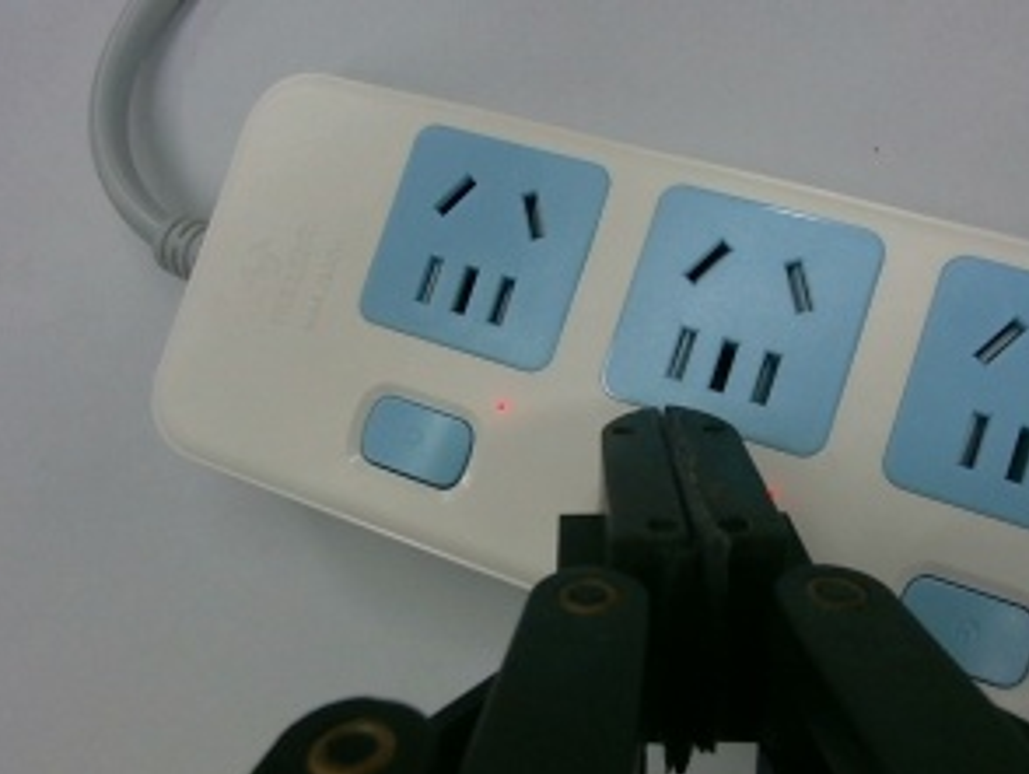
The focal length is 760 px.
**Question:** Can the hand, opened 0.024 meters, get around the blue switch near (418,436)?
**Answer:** yes

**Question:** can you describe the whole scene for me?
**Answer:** a white power strip lies at an angle on a plain light grey surface, with a grey cord coming out of its left end and its right end cut off by the frame. it has blue socket panels, blue buttons and small red lights. a dark gripper with its jaws together reaches in from the bottom and covers part of the strip.

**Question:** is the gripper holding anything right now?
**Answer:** no, its jaws are closed together with nothing visible between them.

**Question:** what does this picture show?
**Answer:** a black robot gripper is over a white power strip with blue sockets and switches, lying on a plain pale surface.

